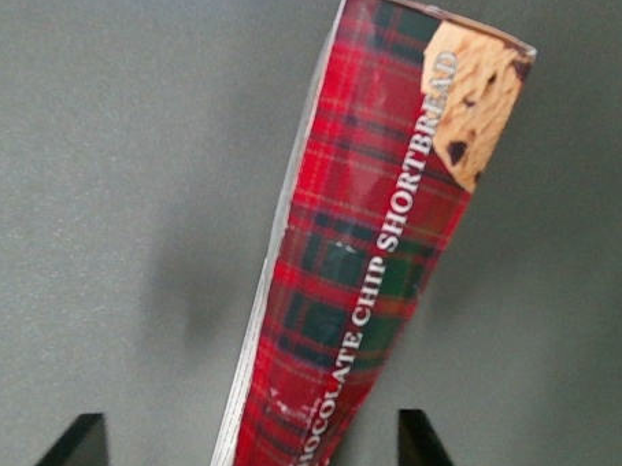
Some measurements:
> Depth to point <617, 263>, please. Roughly is fine.
207 millimeters
> Identify whichever of point <332, 45> and point <299, 6> lies farther from the camera.
point <299, 6>
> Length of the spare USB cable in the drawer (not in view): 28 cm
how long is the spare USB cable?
The spare USB cable is 28 cm long.
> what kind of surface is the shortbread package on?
It's on a plain grey surface.
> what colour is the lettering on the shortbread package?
White or silvery
> Compared with the box near <358, 307>, is point <469, 426> closer to the camera?
no
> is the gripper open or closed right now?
The gripper is open, with its two fingers apart.
> Give the 3D distance separating point <332, 45> and the box near <358, 307>. Roughly is fine.
62 millimeters
